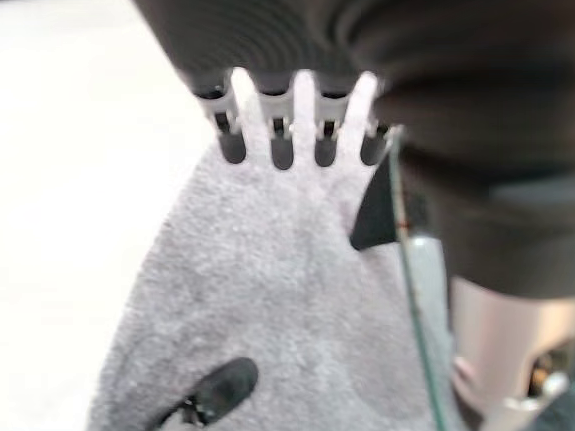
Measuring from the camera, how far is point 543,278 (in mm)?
43

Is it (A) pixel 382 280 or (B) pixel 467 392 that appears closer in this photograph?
(B) pixel 467 392

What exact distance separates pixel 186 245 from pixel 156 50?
556 mm

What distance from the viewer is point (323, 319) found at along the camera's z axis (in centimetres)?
61.9

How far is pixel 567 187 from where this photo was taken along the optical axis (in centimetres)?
3.8

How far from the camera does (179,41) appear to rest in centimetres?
7.7

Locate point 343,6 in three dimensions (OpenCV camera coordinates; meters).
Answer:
(0.009, -0.034, 0.052)

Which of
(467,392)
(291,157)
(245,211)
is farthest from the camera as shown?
(245,211)

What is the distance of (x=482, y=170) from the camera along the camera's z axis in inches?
1.76

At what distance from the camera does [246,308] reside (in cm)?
60.1

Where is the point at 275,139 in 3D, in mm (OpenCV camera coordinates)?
(-6, -37, 157)

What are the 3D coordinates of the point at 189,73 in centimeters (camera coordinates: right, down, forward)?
(-2.7, -3.9, 9.0)

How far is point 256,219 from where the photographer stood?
698 mm

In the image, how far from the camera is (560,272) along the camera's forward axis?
4.2 cm

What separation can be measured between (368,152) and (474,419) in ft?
0.41

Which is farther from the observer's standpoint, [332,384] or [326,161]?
[332,384]

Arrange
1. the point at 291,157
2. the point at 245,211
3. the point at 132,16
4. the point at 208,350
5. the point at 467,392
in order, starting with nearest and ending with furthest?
1. the point at 467,392
2. the point at 291,157
3. the point at 208,350
4. the point at 245,211
5. the point at 132,16

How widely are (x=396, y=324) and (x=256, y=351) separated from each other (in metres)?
0.30

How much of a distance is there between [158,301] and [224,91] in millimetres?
545

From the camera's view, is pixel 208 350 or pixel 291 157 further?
pixel 208 350

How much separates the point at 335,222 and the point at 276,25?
27.14 inches

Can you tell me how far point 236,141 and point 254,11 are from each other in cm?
9.2

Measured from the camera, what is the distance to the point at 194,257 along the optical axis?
2.063ft
